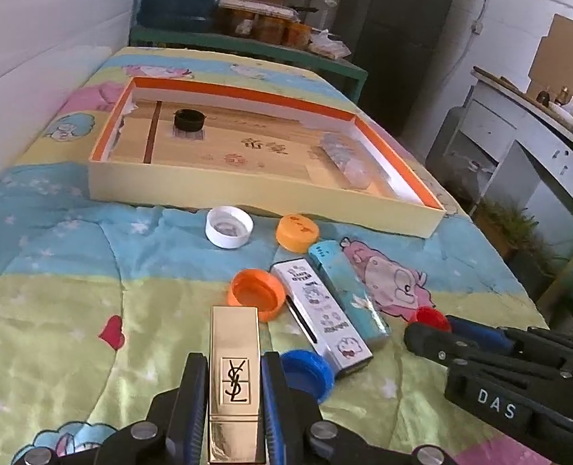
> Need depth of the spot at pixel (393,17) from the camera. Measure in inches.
Around 71.6 inches.
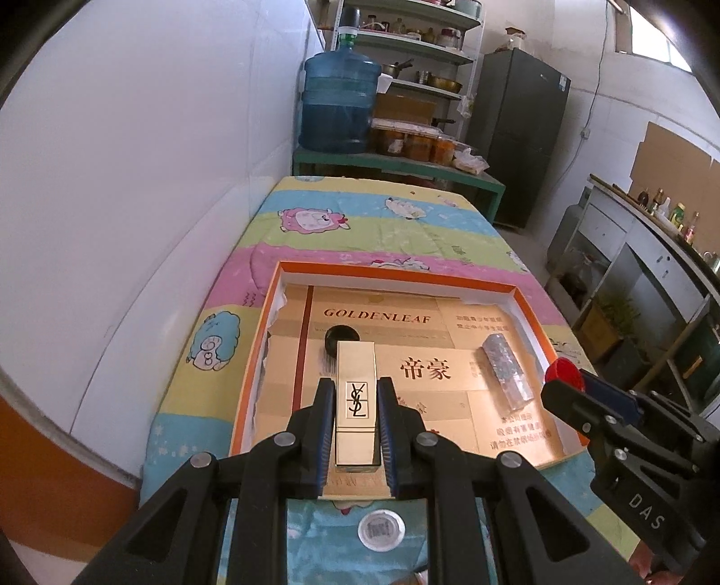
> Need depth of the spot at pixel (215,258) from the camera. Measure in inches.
Around 12.4 inches.
